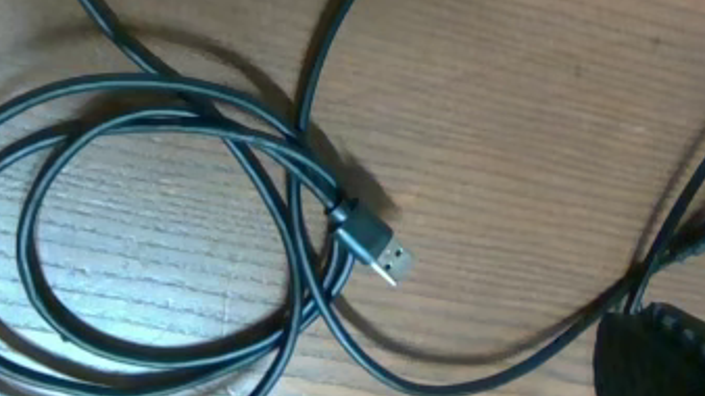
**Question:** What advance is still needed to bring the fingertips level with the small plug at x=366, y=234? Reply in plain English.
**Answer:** Something like 0.118 metres.

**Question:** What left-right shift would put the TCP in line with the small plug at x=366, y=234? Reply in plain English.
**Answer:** Looks like 0.026 metres to the right.

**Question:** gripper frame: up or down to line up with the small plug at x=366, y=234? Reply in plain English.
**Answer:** Move down.

